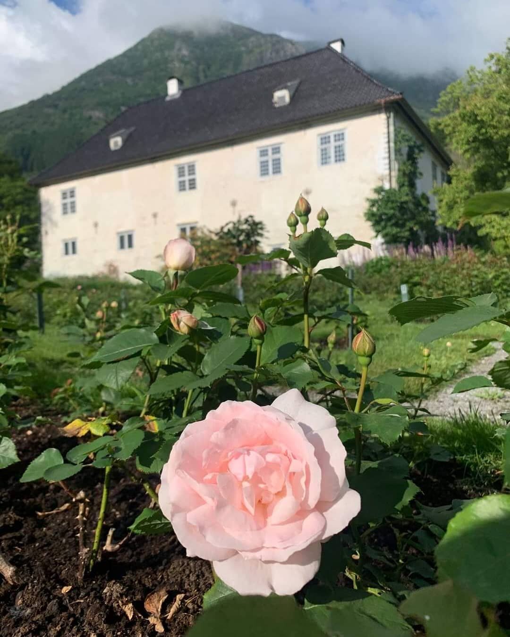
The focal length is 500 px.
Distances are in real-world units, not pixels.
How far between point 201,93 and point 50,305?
1278 centimetres

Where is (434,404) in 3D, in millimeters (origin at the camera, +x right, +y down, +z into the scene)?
(1095, 525, 3031)

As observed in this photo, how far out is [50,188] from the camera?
21281 mm

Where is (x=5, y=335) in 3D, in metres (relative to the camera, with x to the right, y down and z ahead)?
(-1.17, 0.08, 2.33)

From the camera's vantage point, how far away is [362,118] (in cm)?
1495

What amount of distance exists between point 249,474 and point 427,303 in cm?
36

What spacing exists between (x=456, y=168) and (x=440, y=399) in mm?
15152

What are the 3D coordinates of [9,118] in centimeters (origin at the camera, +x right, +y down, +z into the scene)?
(-3782, -3091, 7669)

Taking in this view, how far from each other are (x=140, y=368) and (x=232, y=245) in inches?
433

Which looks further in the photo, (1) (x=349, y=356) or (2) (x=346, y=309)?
(1) (x=349, y=356)

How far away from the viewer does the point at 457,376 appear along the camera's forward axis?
12.4 feet

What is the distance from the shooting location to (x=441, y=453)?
1.33m

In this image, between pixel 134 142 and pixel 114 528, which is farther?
pixel 134 142

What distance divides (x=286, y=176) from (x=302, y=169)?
586 mm

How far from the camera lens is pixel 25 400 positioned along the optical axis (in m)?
2.97

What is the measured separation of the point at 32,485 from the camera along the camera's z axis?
5.41 feet

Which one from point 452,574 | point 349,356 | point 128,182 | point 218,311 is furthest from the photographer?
point 128,182

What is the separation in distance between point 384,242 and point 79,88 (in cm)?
7931

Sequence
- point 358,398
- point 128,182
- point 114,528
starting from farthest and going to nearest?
point 128,182 → point 114,528 → point 358,398

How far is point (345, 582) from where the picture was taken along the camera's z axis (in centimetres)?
100

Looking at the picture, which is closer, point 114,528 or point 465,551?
point 465,551

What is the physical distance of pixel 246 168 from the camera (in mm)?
16953

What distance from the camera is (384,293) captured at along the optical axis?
11.2 metres
